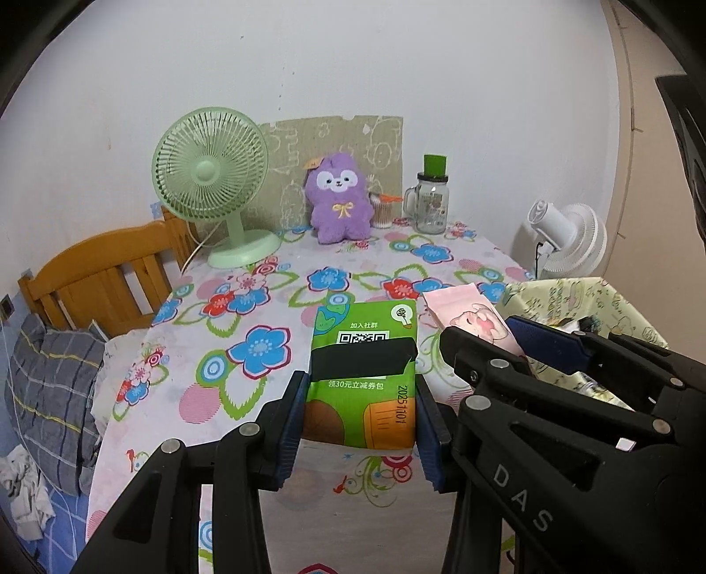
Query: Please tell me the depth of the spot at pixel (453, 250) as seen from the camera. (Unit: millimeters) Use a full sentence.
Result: The spot at pixel (453, 250) has a depth from the camera of 540 mm.
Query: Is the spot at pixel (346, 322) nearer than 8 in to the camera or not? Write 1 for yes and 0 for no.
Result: 1
